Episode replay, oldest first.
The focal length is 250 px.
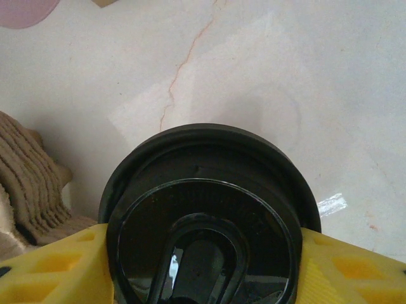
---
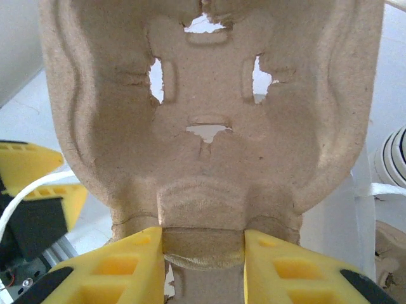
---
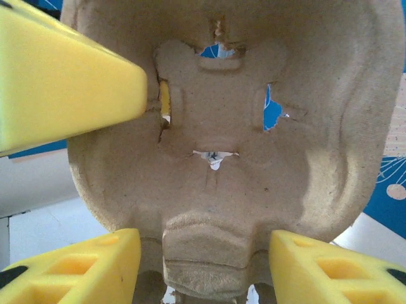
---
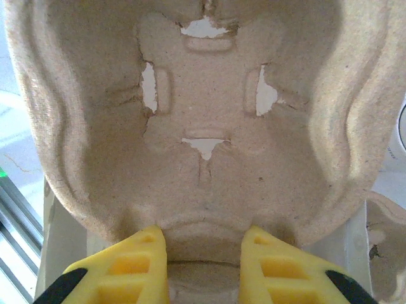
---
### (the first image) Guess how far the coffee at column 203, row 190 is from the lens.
3.2 in

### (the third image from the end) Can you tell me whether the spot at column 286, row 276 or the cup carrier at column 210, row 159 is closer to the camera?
The spot at column 286, row 276

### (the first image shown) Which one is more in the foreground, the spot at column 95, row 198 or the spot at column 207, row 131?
The spot at column 207, row 131

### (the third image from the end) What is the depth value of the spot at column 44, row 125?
19.6 in

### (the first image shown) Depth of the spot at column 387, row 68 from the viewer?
6.9 in

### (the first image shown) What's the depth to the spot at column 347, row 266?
2.7 in

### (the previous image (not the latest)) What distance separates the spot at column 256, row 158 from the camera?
4.5 in

